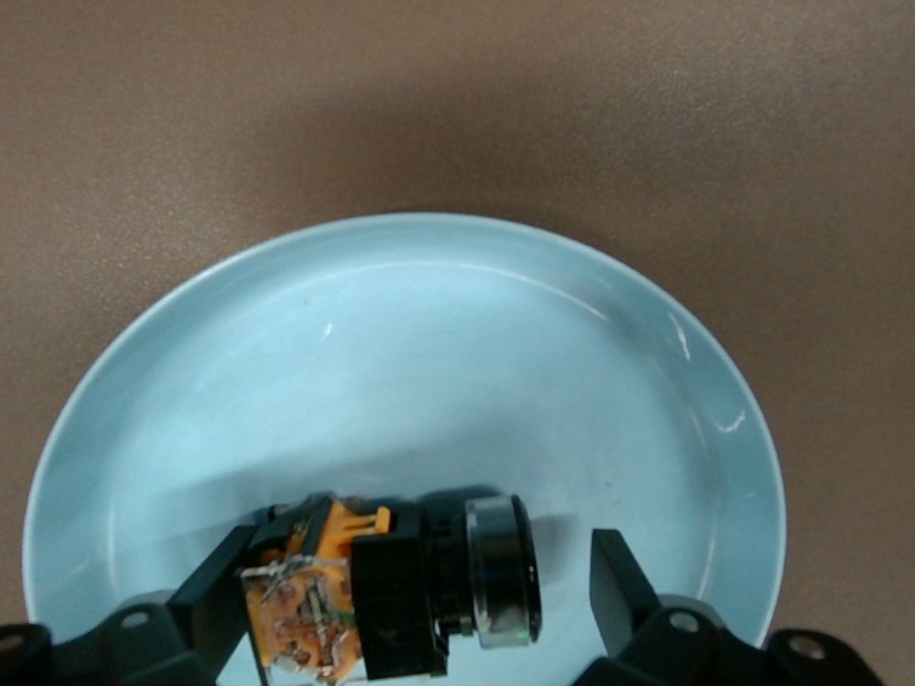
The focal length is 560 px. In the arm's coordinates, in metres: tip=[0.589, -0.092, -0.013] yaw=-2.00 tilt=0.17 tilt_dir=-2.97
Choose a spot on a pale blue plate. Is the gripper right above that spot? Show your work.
Pale blue plate: at (428, 345)
Where the gripper would land: (427, 558)
Offset right in the image ≈ 0.001 m
Offset up in the image ≈ 0.069 m
Image right, in the arm's axes = (cos(yaw), sin(yaw)) = (cos(-2.00), sin(-2.00)) = (-0.416, -0.909)
Image up, in the arm's axes = (-sin(yaw), cos(yaw)) = (0.909, -0.416)
Move = offset right × image right + offset up × image up = 0.001 × (-0.416, -0.909) + 0.069 × (0.909, -0.416) = (0.062, -0.030) m
Goal = tip + move = (0.589, -0.092) + (0.062, -0.030) = (0.651, -0.122) m
Length of the move = √(0.062² + (-0.030)²) = 0.069 m
Lined up (within 0.02 m)? 0.069 ≥ 0.02, so no
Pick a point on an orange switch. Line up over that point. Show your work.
Orange switch: at (388, 593)
Where the gripper would land: (427, 558)
Offset right in the image ≈ -0.010 m
Offset up in the image ≈ 0.017 m (measured parallel to the ground, though from here the point appears below the landing spot)
Image right, in the arm's axes = (cos(yaw), sin(yaw)) = (cos(-2.00), sin(-2.00)) = (-0.416, -0.909)
Image up, in the arm's axes = (-sin(yaw), cos(yaw)) = (0.909, -0.416)
Move = offset right × image right + offset up × image up = -0.010 × (-0.416, -0.909) + 0.017 × (0.909, -0.416) = (0.020, 0.002) m
Goal = tip + move = (0.589, -0.092) + (0.020, 0.002) = (0.609, -0.090) m
Length of the move = √(0.020² + 0.002²) = 0.02010 m
Lined up to begin with (within 0.02 m)? 0.02010 ≥ 0.02, so no
